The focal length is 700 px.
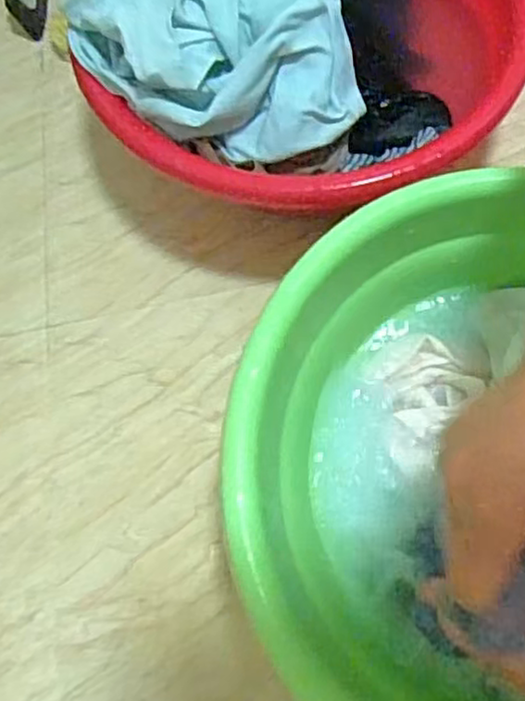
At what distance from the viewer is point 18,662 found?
531 millimetres

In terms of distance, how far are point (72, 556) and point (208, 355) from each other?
16.4 centimetres

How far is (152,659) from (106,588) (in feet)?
0.18

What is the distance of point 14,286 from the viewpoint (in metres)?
0.62

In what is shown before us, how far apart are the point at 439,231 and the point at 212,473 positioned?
24.4 cm

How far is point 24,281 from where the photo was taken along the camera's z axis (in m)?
0.62

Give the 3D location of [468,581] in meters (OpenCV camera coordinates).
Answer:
(0.093, 0.100, 0.319)

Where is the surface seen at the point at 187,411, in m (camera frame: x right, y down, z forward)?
(-0.052, 0.041, 0.568)

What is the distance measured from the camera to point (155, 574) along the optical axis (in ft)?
1.76

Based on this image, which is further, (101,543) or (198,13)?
(101,543)

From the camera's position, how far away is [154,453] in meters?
0.56

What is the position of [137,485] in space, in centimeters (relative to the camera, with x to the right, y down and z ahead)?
(-8.5, 9.2, 55.6)

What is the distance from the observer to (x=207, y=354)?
0.58 metres

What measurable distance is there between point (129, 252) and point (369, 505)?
291mm

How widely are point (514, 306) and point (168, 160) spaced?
28.2 centimetres

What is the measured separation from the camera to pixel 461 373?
1.691 ft

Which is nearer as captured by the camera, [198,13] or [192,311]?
[198,13]

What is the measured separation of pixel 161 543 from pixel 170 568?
1.8cm

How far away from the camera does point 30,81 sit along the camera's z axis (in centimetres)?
68.4

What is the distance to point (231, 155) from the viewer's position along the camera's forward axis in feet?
1.67
